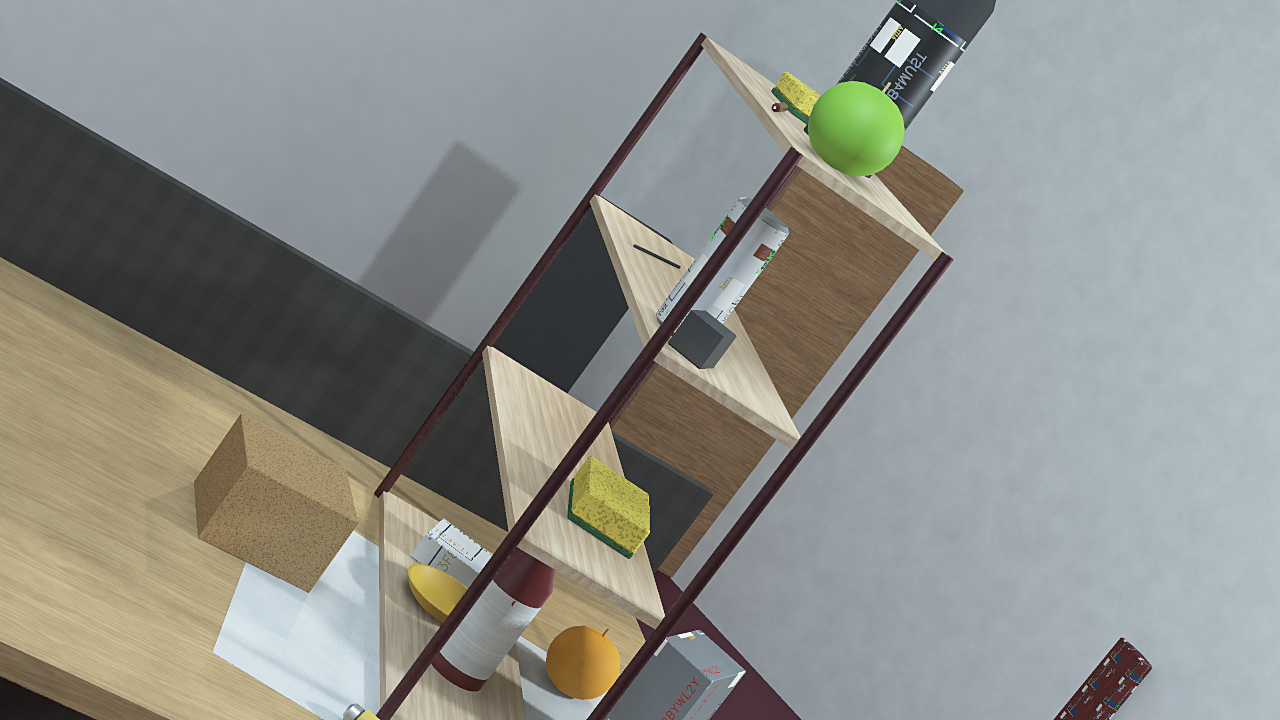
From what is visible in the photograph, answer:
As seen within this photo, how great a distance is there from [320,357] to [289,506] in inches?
16.82

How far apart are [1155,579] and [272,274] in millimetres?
2936

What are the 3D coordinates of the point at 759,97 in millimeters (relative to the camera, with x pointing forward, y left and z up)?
(1928, -110, 242)

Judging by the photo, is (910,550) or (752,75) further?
(910,550)

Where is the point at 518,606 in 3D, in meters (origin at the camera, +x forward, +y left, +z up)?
(1.951, 0.113, -0.230)

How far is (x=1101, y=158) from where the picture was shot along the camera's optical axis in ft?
16.40

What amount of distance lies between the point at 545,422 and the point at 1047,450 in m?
2.98

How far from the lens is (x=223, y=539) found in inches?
75.72

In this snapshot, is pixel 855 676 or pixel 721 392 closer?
pixel 721 392

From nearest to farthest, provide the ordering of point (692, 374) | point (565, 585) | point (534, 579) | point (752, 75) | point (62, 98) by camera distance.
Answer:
point (692, 374) < point (534, 579) < point (752, 75) < point (565, 585) < point (62, 98)

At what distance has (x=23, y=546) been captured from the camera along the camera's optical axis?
169.8 cm

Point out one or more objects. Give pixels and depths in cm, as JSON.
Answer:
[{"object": "sponge", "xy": [609, 507], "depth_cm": 190.7}]

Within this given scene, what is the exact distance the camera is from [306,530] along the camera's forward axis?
1939 mm

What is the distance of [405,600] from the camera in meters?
2.07

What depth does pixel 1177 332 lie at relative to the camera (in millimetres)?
4794

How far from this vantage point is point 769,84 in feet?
7.05

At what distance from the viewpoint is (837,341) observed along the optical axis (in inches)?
208.20

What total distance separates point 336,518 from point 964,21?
2.393 feet
